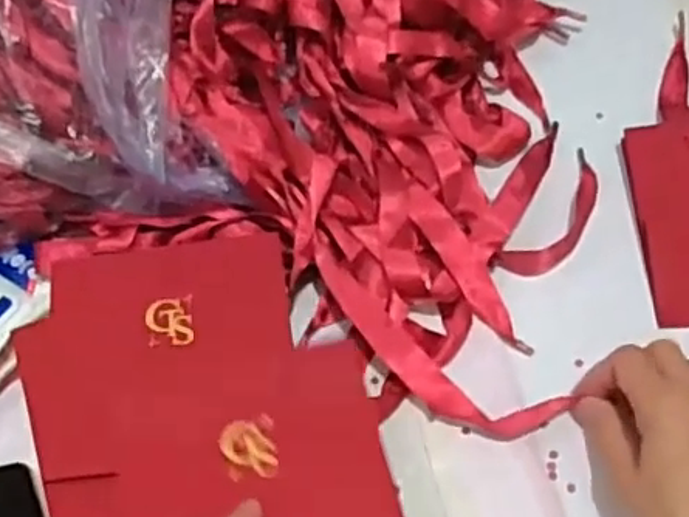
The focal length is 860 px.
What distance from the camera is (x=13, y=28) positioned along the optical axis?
50.3 cm

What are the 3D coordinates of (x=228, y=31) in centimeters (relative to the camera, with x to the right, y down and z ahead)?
(-8.1, -15.7, 60.6)

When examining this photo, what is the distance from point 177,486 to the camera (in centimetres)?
43.9

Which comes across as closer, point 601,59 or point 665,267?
point 665,267

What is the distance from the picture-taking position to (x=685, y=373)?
17.95 inches

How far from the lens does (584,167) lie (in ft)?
1.899

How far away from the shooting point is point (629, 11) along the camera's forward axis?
2.142 feet

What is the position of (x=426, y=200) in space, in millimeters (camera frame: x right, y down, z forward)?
(51, -36, 541)

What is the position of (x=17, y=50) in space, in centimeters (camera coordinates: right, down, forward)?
(-19.0, -12.0, 50.4)

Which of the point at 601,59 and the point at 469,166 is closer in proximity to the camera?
the point at 469,166

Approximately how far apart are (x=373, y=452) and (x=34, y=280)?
24.2cm

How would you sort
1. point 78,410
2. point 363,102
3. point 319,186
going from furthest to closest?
point 363,102 → point 319,186 → point 78,410

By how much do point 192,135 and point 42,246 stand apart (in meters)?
0.118

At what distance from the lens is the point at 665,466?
409 mm

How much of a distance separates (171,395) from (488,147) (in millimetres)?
268

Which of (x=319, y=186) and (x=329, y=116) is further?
(x=329, y=116)

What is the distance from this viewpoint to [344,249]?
1.717ft

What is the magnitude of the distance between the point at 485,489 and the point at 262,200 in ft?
0.720

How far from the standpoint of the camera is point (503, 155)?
1.913 ft

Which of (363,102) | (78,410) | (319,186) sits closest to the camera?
(78,410)

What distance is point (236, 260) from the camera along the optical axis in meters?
0.522

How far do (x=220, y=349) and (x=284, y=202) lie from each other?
0.341ft

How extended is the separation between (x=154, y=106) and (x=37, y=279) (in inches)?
5.30
